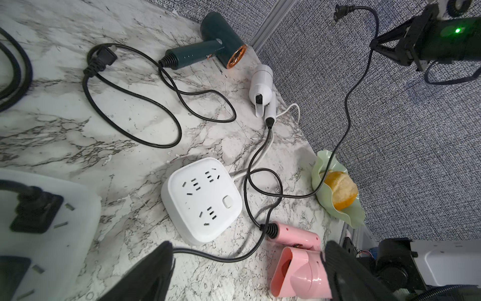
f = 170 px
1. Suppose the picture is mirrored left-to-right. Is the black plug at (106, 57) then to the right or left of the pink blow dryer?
right
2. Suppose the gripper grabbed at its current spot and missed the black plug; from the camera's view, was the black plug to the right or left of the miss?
left
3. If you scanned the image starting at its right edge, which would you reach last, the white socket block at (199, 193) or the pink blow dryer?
the white socket block
